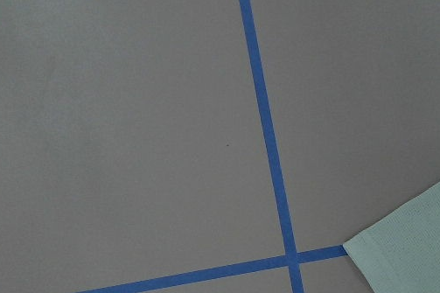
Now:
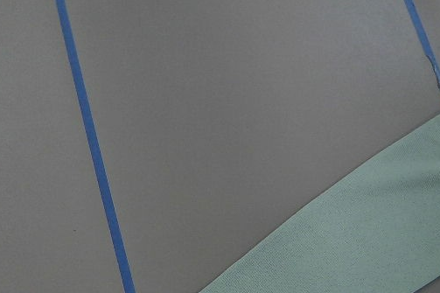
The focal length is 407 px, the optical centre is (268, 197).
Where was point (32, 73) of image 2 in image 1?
out of view
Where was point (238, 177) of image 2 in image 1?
[421, 97]
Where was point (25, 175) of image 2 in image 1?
[176, 79]
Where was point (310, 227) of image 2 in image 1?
out of view
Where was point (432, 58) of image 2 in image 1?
out of view
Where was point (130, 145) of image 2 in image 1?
[294, 50]
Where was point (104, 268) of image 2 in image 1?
[258, 191]
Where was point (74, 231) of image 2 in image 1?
[227, 146]
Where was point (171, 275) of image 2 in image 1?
[332, 207]
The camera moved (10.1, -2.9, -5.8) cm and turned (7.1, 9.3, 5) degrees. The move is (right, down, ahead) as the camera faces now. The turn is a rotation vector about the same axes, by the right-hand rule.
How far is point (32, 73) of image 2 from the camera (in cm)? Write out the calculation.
In image 1: out of view, so can't triangulate
Depth by eye ≈ 44.1 cm
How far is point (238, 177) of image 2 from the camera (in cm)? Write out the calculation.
In image 1: (421, 97)
Lens distortion: small
Corrected for the turn = (421, 97) rotated by (-7.1, -9.3, -5) degrees = (340, 143)
Disparity in x = 340 - 238 = 102 px
Pixels from centre = 340 - 268 = 72 px
Depth = (focal length · move right - pixels from centre · move ahead) / disparity = (407 · 10.1 - 72 · (-5.8)) / 102 = (4110.7 - (-417.6)) / 102 = 4528.3 / 102 = 44.4 cm
